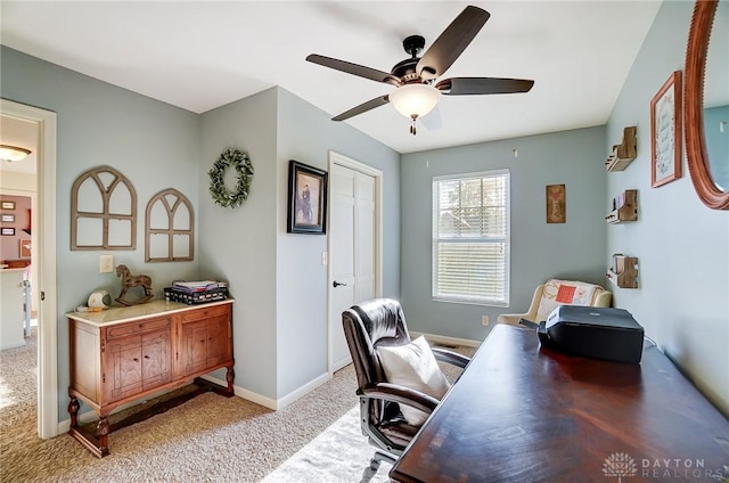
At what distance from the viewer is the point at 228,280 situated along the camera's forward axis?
279 centimetres

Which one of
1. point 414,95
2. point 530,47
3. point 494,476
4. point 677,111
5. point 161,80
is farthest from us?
point 161,80

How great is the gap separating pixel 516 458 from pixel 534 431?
133 mm

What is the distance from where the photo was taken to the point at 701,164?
3.33 ft

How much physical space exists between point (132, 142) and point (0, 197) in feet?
16.0

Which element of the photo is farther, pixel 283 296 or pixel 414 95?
pixel 283 296

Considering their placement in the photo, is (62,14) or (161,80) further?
(161,80)

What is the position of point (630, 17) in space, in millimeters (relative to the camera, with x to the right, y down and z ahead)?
(1417, -1193, 1713)

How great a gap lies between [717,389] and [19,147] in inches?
217

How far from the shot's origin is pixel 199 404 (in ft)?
8.40

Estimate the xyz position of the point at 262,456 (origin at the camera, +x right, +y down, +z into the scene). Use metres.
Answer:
(-0.62, 1.30, 1.95)

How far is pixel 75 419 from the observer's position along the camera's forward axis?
2.19m

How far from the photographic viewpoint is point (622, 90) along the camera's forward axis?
2457mm

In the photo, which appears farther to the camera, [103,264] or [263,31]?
[103,264]

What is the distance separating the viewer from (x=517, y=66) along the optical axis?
7.22 ft

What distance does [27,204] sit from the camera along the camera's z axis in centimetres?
566

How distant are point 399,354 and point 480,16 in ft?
4.89

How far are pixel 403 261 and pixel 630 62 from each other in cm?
298

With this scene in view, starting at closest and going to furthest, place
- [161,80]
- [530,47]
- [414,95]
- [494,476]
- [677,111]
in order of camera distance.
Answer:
[494,476]
[677,111]
[414,95]
[530,47]
[161,80]

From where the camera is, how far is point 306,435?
2162mm

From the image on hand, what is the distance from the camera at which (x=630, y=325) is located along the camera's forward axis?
1303 millimetres

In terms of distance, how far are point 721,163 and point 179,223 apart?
3354 mm

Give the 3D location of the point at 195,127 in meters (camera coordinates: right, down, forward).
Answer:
(-1.58, -1.07, 3.00)
